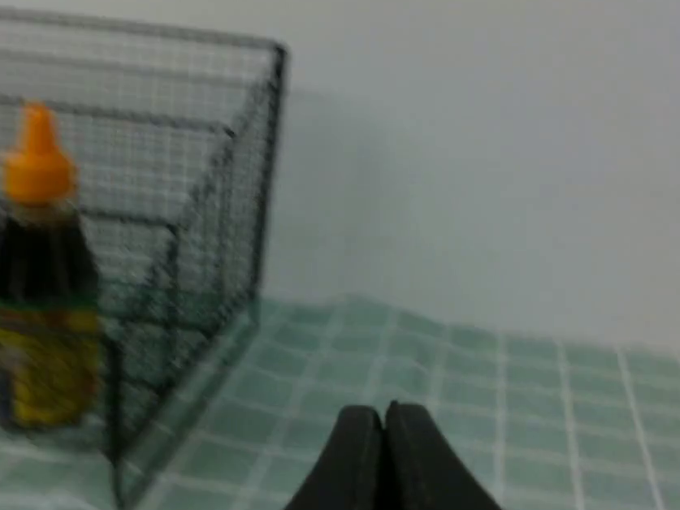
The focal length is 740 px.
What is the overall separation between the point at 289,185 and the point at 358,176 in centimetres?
5.9

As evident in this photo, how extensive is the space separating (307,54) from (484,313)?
25.7cm

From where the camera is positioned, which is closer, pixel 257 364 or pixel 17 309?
pixel 17 309

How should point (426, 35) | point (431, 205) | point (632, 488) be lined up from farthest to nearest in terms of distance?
1. point (431, 205)
2. point (426, 35)
3. point (632, 488)

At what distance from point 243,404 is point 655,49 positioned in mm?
376

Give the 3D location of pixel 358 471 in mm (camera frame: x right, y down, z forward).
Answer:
(2, 27, 91)

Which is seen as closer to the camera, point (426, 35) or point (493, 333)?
point (426, 35)

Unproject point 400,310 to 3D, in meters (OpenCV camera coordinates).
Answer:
(0.052, 0.048, 0.633)

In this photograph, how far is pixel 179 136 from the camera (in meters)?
0.606

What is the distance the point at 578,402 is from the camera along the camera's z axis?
21.17 inches

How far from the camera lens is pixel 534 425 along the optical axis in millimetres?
507

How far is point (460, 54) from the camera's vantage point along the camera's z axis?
1.760 ft

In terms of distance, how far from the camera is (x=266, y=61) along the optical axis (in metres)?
0.569

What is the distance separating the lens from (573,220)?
0.572 m

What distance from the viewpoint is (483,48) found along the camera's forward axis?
1.744 feet

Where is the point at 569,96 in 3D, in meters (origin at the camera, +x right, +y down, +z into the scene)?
(0.167, -0.115, 0.533)

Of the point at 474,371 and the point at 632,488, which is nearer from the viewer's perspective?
the point at 632,488

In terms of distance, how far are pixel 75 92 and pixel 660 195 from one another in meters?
0.466

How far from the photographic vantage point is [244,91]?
0.581 metres

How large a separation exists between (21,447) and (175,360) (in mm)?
106

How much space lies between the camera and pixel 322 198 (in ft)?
1.988

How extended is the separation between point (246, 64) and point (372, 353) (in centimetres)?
24.4

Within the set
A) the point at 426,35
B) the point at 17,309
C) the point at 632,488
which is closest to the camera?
the point at 17,309
